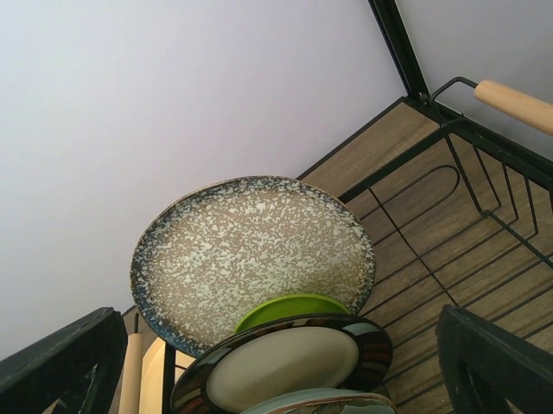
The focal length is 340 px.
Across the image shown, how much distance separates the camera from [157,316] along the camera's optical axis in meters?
0.393

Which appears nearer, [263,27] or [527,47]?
[527,47]

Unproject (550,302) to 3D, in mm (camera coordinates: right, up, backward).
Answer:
(277, -96, -335)

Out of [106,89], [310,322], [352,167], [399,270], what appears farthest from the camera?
[352,167]

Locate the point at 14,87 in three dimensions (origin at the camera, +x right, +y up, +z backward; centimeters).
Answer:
(-39.9, 18.3, -51.1)

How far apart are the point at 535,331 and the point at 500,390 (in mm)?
341

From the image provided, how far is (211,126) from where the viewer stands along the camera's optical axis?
2.050 feet

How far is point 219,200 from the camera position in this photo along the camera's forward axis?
334 mm

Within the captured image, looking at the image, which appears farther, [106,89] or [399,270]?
[106,89]

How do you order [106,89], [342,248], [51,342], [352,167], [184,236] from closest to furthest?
[51,342], [184,236], [342,248], [106,89], [352,167]

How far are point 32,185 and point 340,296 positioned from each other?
0.570 m

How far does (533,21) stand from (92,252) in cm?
80.2

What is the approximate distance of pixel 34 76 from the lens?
0.510 m

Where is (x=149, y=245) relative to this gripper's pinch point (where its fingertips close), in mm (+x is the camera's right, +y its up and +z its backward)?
(-130, -5, -247)

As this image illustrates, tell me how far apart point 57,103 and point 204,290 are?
1.325 ft

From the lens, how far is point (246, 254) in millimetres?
374

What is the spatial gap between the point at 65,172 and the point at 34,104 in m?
0.123

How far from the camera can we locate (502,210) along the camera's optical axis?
41.0cm

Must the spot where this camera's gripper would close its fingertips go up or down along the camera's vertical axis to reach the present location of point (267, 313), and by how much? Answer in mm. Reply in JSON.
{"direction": "down", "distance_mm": 84}

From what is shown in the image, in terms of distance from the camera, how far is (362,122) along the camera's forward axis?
70.1 cm

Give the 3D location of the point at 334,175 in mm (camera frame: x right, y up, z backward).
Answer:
(114, 60, -642)

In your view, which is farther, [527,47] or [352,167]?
[352,167]

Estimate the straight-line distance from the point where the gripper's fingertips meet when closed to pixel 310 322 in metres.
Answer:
0.214

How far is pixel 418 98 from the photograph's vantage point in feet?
2.194

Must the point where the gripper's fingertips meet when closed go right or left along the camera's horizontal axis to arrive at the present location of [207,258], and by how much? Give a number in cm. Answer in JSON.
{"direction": "left", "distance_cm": 7.5}

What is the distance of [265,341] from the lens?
0.306 meters
